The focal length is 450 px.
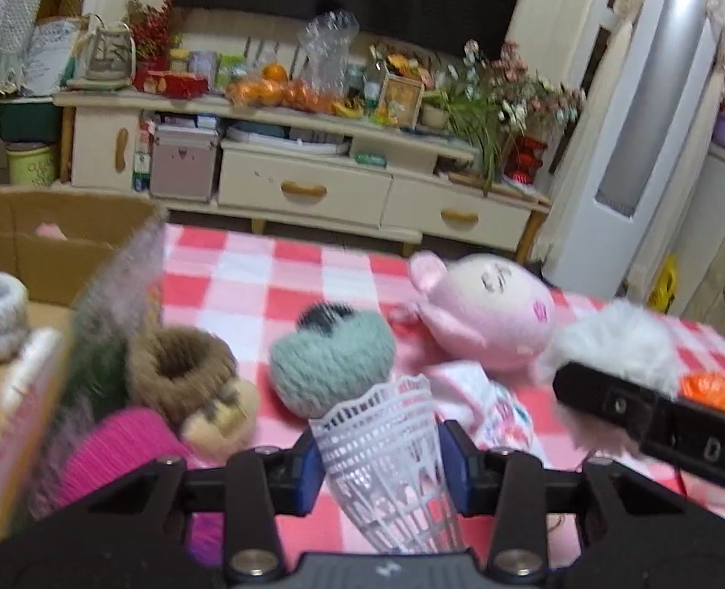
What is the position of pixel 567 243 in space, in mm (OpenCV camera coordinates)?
(721, -190, 1469)

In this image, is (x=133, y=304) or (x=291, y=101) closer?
(x=133, y=304)

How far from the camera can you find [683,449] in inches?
4.04

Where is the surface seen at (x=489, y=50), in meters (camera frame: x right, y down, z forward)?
(0.436, -0.878, 1.385)

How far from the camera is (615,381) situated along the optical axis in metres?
0.140

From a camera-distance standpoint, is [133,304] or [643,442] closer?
[643,442]

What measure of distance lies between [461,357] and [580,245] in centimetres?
133.5

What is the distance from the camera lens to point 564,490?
0.279 ft

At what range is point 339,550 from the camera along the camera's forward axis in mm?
203

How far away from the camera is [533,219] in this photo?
4.925 ft

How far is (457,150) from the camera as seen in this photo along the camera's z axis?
4.466 ft

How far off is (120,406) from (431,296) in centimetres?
24.2

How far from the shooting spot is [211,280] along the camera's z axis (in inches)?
15.30

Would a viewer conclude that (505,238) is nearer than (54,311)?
No

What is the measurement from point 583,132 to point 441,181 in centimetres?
54.8

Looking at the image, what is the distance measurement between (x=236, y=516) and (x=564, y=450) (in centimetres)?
29.8

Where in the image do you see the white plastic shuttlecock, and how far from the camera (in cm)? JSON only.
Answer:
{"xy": [390, 470], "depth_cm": 11.4}

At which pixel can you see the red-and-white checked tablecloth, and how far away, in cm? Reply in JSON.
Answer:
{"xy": [269, 277], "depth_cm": 41.4}

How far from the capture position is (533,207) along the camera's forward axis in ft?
4.813
